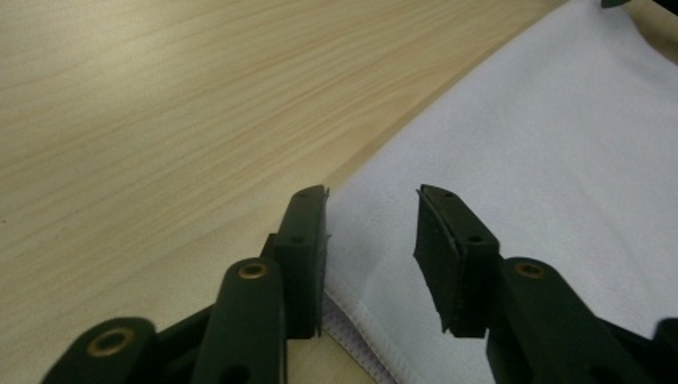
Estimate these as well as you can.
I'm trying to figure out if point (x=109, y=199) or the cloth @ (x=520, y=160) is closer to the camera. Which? Point (x=109, y=199)
